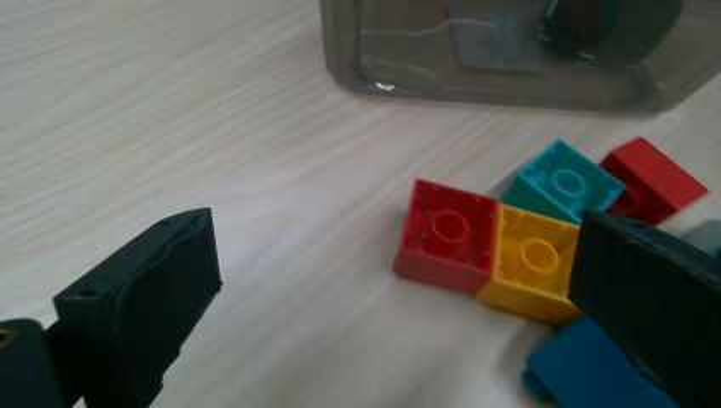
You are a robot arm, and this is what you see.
How wide must the gripper open to fit around the red block located at (446,250) (cm)? Roughly is fine.
To grasp the red block located at (446,250), the gripper must open about 3 cm.
What distance is the red block located at (446,250) from the camera at (cm)? Roughly is fine.
From where the picture was taken, the red block located at (446,250) is about 13 cm away.
